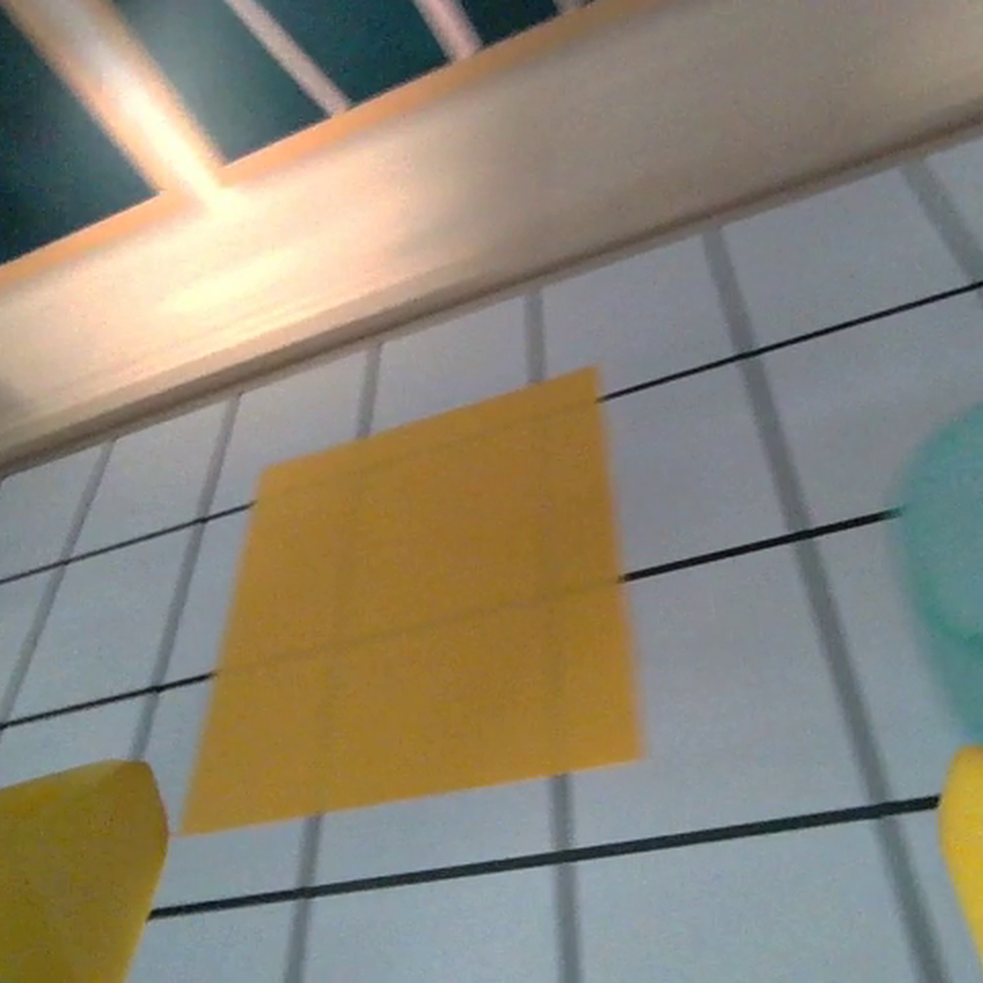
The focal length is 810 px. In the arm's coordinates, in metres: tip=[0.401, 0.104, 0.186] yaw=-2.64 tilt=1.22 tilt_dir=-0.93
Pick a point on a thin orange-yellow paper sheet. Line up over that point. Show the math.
Thin orange-yellow paper sheet: at (426, 644)
Spot straight below the gripper: below the picture
Error right in the picture ≈ -0.114 m
Error up in the picture ≈ 0.144 m
Picture right, in the arm's axes = (cos(yaw), sin(yaw)) = (cos(-2.64), sin(-2.64)) = (-0.877, -0.481)
Picture up, in the arm's axes = (-sin(yaw), cos(yaw)) = (0.481, -0.877)
Move = error right × picture right + error up × picture up = -0.114 × (-0.877, -0.481) + 0.144 × (0.481, -0.877) = (0.169, -0.071) m
Target = tip + move = (0.401, 0.104) + (0.169, -0.071) = (0.570, 0.033) m
Length of the move = √(0.169² + (-0.071)²) = 0.183 m
Lined up before moving (within 0.02 m)? 0.183 ≥ 0.02, so no
